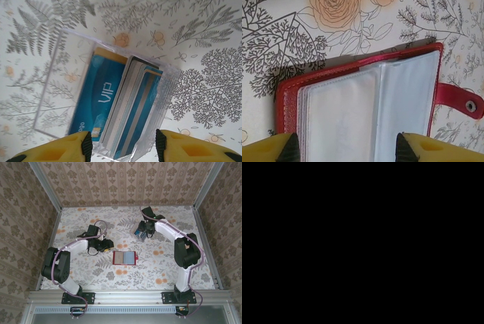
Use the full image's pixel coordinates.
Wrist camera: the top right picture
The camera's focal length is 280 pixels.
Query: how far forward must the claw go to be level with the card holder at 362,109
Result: About 0.07 metres
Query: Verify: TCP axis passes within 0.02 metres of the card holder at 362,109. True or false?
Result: False
